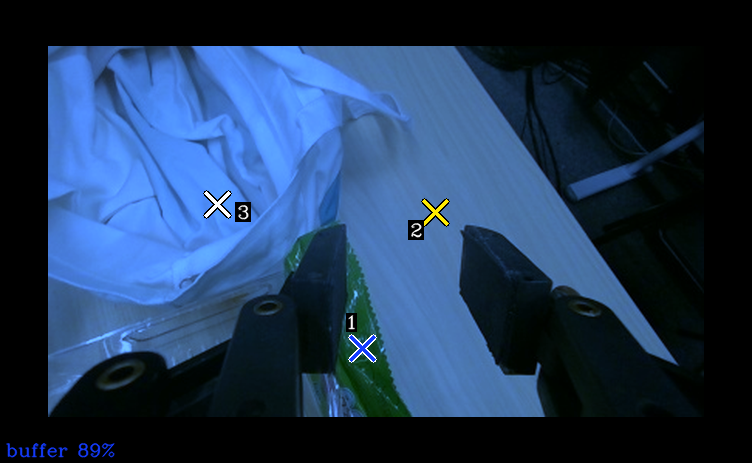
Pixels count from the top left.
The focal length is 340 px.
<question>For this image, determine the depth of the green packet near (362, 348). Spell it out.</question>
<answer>One hundred forty-two millimetres</answer>
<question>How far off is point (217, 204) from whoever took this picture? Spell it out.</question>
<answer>Two hundred eighty-three millimetres</answer>
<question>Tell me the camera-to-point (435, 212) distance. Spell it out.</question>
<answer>Three hundred fifty-one millimetres</answer>
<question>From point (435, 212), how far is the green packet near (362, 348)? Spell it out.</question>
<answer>Two hundred thirty millimetres</answer>
